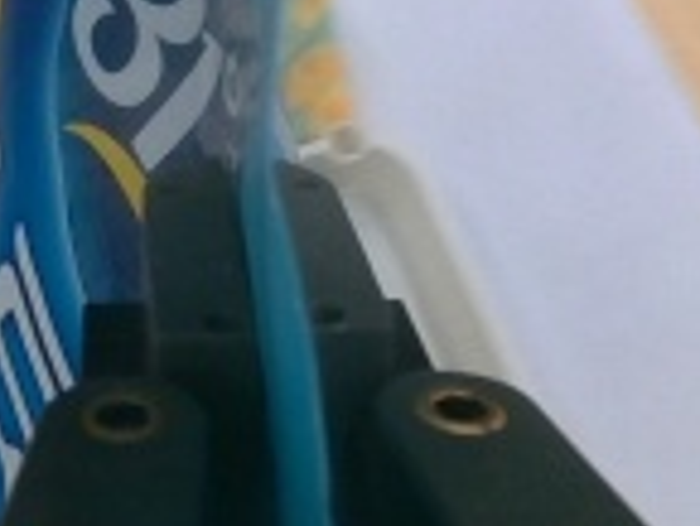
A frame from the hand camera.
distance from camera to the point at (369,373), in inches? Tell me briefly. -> It's about 3.2 inches away.
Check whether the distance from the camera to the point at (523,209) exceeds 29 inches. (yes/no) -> no
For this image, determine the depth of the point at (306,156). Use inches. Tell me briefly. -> The camera is 15.7 inches from the point at (306,156).
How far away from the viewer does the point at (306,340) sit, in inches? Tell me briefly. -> The point at (306,340) sits about 3.2 inches away.
